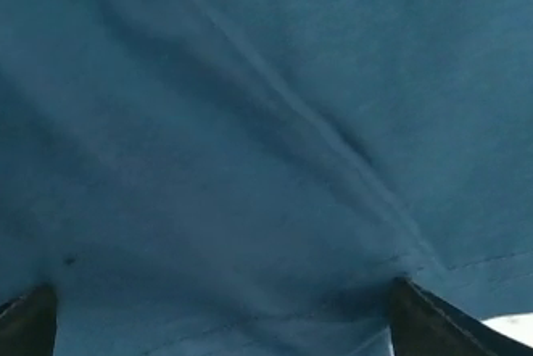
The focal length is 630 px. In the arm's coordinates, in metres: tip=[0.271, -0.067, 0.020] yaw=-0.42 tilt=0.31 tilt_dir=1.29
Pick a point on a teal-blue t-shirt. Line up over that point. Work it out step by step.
Teal-blue t-shirt: pixel (214, 82)
Spot straight below the gripper: (220, 289)
Offset right in the picture ~ 0.000 m
Offset up in the picture ~ 0.052 m
Picture right, in the arm's axes = (cos(yaw), sin(yaw)) = (cos(-0.42), sin(-0.42)) = (0.913, -0.408)
Picture up, in the arm's axes = (-sin(yaw), cos(yaw)) = (0.408, 0.913)
Move = offset right * picture right + offset up * picture up = 0.000 * (0.913, -0.408) + 0.052 * (0.408, 0.913) = (0.021, 0.047) m
Target = tip + move = (0.271, -0.067) + (0.021, 0.047) = (0.292, -0.020) m
Distance to move = sqrt(0.021**2 + 0.047**2) = 0.051 m
Lined up already (within 0.02 m)? 0.051 >= 0.02, so no
